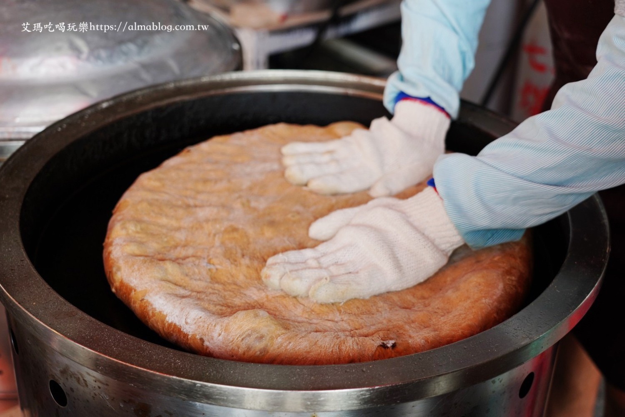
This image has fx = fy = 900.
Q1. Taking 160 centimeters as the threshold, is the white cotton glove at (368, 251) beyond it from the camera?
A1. No

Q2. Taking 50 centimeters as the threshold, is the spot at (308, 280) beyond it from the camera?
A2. Yes

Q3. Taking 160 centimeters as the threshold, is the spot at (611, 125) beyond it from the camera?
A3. No

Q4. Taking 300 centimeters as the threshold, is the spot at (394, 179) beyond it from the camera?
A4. No

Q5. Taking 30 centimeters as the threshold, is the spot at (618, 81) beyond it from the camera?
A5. Yes

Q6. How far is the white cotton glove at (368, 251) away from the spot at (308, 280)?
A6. 6.7 centimeters

